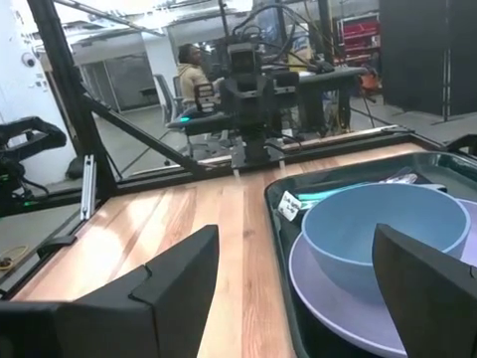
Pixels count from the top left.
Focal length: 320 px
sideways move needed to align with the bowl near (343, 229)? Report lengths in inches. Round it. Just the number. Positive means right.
+3

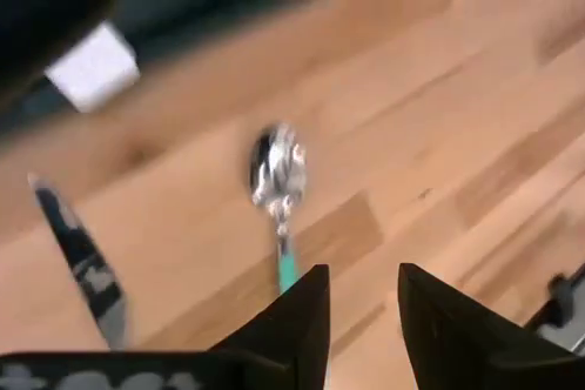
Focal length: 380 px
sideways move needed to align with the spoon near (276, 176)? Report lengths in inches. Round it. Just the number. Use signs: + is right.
-2

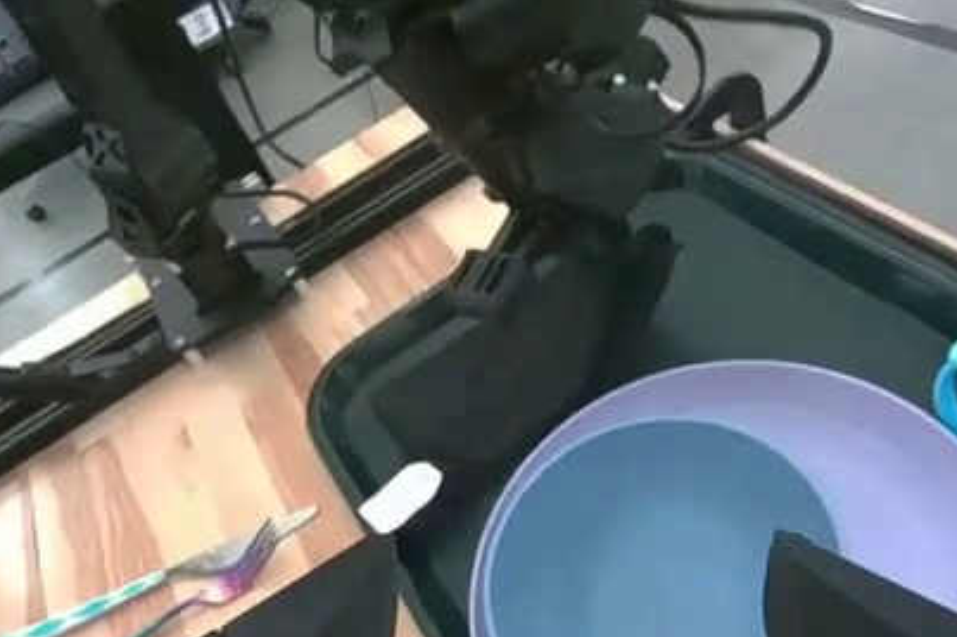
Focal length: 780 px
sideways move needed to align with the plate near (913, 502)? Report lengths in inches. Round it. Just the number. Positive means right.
+7

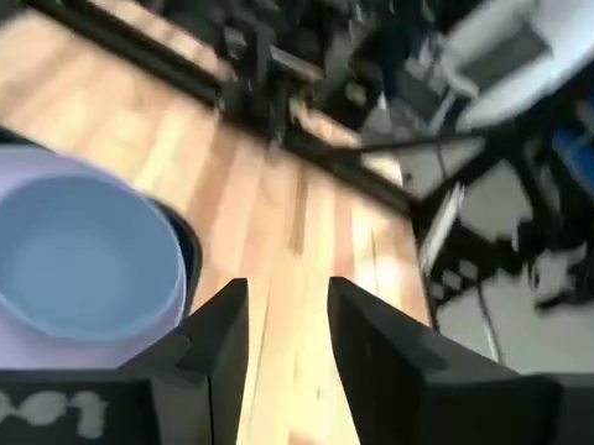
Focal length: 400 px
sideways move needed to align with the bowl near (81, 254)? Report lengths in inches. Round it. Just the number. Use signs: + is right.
-7

